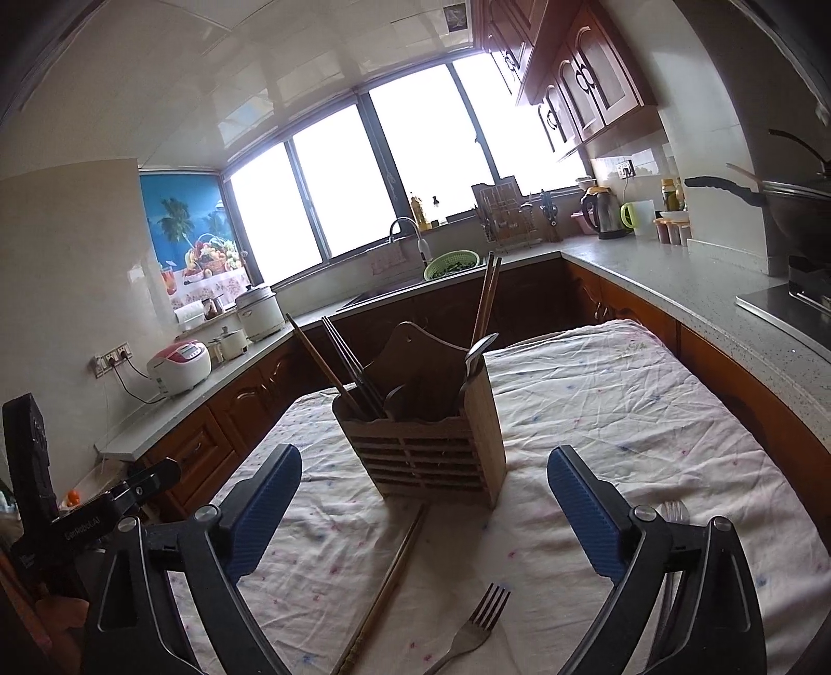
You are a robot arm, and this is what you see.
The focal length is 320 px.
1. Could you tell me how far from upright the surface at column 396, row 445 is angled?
1 deg
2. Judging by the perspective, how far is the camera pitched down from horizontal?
16 deg
